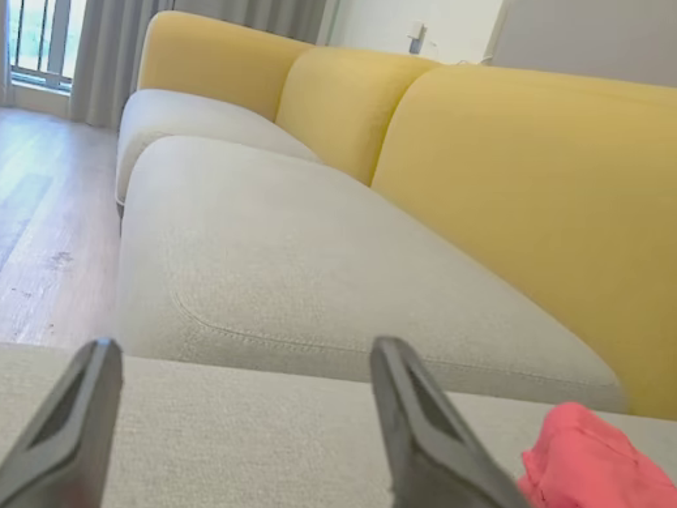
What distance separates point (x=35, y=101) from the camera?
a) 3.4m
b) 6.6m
a
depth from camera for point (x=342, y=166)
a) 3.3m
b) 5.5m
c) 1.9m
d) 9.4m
c
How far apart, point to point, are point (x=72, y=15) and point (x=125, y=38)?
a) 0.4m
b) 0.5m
a
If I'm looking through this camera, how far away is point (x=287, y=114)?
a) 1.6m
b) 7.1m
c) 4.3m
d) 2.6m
d
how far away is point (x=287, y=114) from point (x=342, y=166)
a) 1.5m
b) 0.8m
b
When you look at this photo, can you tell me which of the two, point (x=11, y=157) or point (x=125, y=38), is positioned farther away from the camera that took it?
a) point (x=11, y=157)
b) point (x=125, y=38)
b
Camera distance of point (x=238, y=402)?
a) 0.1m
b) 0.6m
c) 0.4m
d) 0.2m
c
